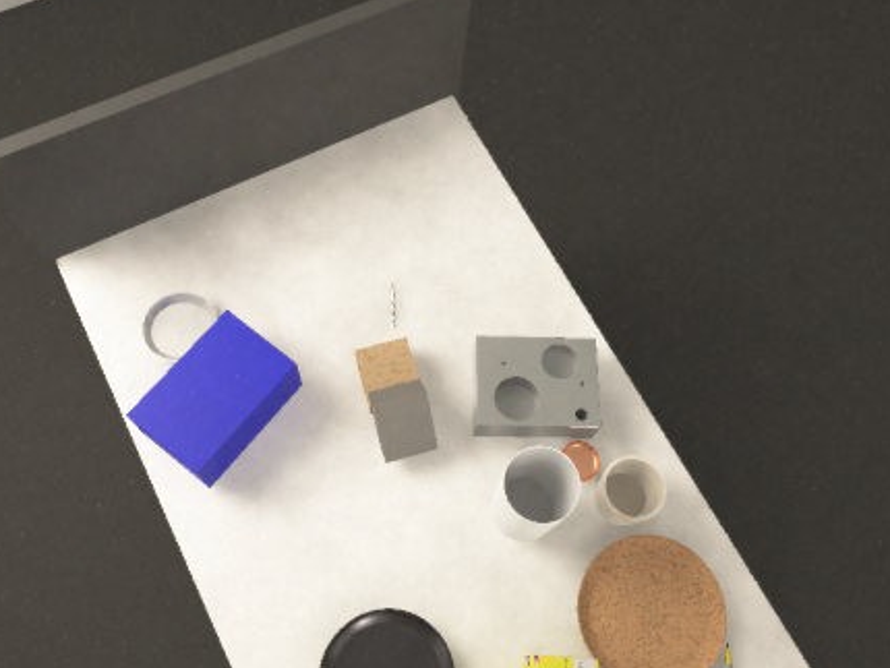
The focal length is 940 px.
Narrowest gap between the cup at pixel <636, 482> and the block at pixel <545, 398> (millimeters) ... 43
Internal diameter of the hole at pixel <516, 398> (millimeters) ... 54
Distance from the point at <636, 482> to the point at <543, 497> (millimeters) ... 117
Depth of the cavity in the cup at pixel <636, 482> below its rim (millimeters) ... 60
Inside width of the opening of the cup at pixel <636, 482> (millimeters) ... 67
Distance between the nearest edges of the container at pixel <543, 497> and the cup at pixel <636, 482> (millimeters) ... 44
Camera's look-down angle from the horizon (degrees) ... 69
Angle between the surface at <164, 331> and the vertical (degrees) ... 89
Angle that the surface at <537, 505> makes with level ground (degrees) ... 0
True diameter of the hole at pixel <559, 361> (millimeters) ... 45
